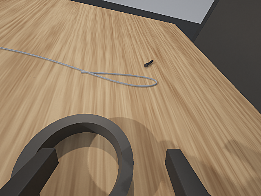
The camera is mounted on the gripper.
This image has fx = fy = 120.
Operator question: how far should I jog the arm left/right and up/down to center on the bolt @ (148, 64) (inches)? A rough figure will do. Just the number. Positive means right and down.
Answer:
(+2, -2)
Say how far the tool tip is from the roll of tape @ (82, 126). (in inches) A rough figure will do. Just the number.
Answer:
3
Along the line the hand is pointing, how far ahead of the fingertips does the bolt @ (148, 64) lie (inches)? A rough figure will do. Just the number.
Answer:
9
